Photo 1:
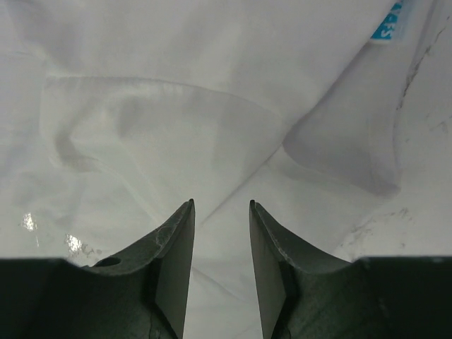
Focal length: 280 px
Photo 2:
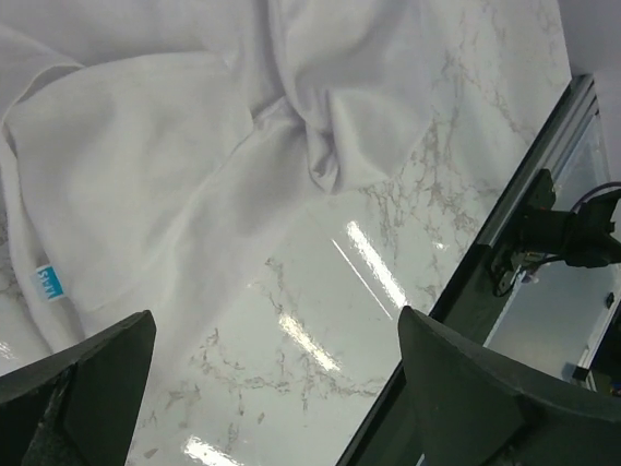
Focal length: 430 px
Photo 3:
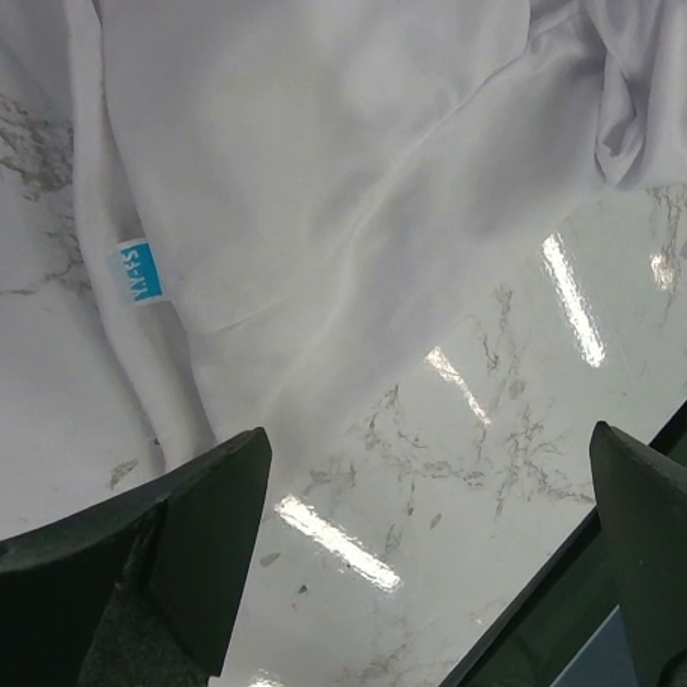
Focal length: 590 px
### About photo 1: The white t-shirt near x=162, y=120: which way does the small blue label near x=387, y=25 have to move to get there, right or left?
left

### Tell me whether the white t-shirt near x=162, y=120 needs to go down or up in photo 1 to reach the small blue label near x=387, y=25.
up

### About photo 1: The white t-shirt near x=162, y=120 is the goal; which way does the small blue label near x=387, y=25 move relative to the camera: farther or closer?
farther

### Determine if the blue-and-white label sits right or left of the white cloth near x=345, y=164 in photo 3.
left

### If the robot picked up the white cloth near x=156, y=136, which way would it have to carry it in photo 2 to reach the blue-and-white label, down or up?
down

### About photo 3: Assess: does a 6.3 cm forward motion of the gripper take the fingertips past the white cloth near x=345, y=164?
nope

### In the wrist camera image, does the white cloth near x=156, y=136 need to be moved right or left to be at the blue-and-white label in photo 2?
left

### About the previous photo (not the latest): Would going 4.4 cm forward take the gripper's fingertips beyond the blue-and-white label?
nope

